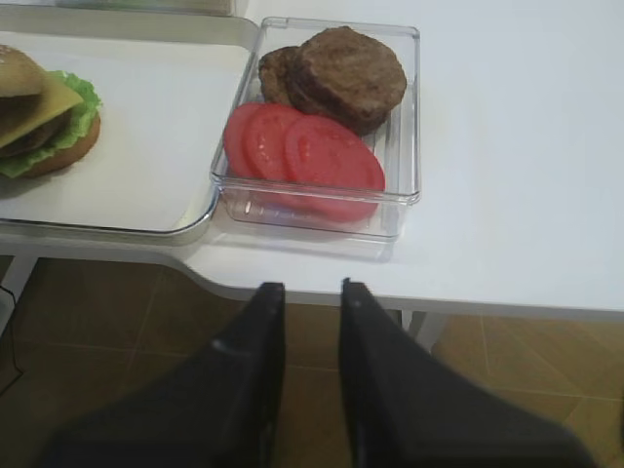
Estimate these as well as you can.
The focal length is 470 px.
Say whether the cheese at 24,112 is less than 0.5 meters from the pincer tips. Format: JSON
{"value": true}
